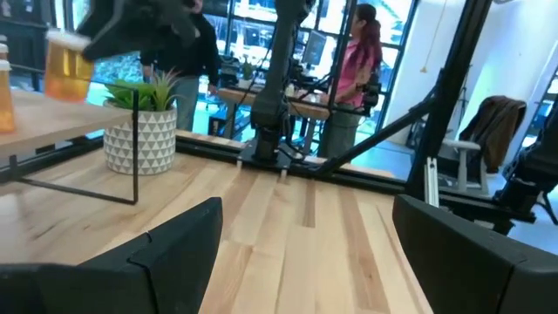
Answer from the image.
(1) How far does the shelf near (52, 122) lie from the point of view of this shot? In mm, please.
Solution: Approximately 299 millimeters.
(2) Which of the orange bottle near (67, 64) or the wooden table near (288, 235) is the shorter distance from the camera?
Solution: Closer: the orange bottle
(3) What does the orange bottle near (67, 64) measure lengthwise? In mm, please.
Solution: Probably 66 millimeters.
